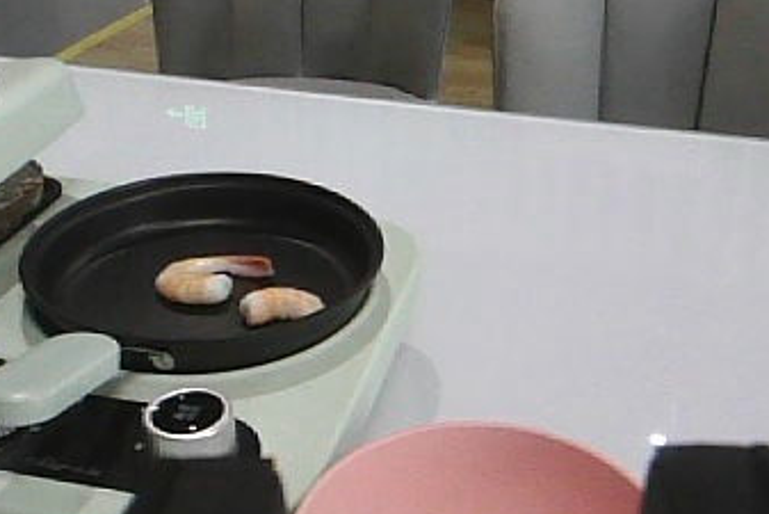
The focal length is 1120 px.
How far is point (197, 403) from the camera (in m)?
0.41
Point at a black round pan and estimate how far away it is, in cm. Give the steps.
Pixel: (92, 261)
Endpoints: (21, 272), (375, 272)
Size in the image = 375 - 21 = 354 px
Real size ≈ 15.7 cm
Depth = focal length * real size / size in the image = 1120 * 15.7 / 354 = 49.7 cm
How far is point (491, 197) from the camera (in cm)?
77.1
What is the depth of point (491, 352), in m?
0.59
